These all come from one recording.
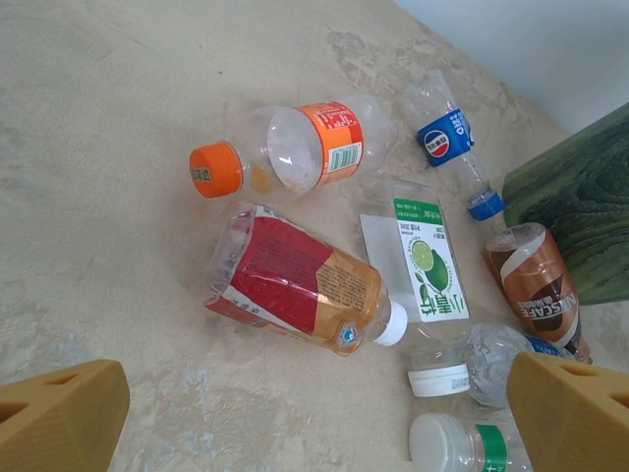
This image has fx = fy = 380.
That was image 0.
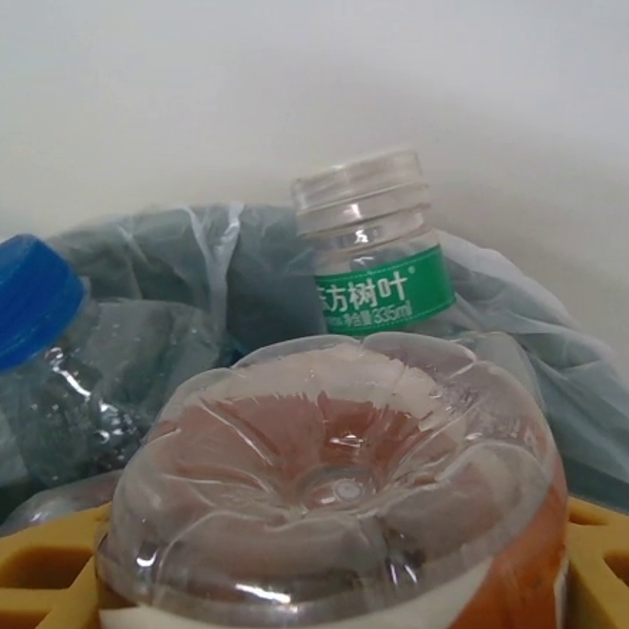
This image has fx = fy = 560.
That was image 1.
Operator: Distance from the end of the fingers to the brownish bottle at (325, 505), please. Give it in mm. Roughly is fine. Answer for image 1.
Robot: roughly 30 mm
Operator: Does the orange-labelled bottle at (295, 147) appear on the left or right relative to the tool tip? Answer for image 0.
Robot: left
